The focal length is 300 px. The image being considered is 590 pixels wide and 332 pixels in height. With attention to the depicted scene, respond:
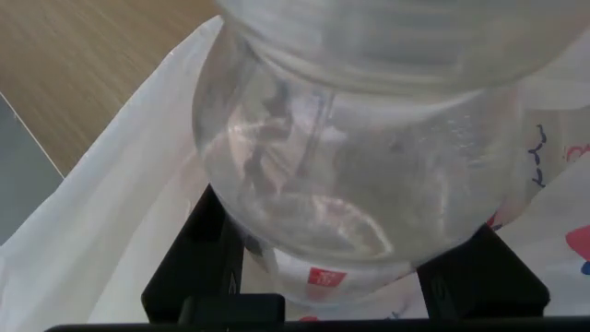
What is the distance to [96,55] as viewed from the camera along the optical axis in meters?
0.314

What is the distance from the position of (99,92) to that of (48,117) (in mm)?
46

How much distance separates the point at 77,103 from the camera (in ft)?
0.892

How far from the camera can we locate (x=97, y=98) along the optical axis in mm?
276

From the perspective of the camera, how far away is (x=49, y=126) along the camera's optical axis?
25.5 cm

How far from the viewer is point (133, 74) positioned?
297 mm

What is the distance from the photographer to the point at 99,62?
1.010ft

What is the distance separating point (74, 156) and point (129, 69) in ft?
0.362

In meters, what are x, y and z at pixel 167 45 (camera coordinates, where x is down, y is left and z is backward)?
(-0.129, 0.138, -0.325)

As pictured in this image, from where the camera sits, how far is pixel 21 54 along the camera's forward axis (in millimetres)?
314

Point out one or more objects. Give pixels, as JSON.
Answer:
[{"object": "clear water bottle", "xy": [370, 158]}]

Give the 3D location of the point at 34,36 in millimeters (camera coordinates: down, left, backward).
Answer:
(-143, 291, -333)

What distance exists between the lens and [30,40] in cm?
32.9

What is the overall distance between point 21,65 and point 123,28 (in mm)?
107
